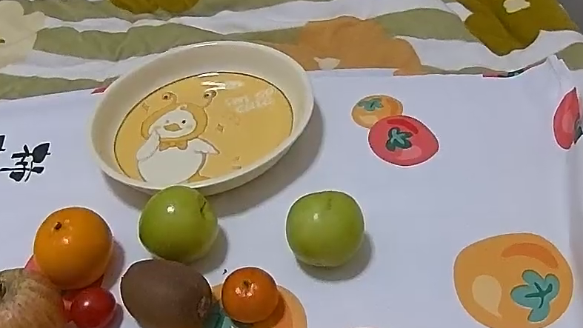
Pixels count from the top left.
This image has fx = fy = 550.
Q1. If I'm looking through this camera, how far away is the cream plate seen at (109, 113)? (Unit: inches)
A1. Roughly 18.9 inches.

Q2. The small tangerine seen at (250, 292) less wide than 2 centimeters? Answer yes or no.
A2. no

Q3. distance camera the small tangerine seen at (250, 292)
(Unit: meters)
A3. I'd estimate 0.345 meters.

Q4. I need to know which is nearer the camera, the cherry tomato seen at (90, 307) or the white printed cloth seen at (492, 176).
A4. The cherry tomato, by the look of it.

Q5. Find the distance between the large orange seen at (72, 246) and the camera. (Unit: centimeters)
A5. The camera is 35.6 centimeters from the large orange seen at (72, 246).

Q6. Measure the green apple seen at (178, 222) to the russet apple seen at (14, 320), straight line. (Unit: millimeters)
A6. The distance is about 128 millimeters.

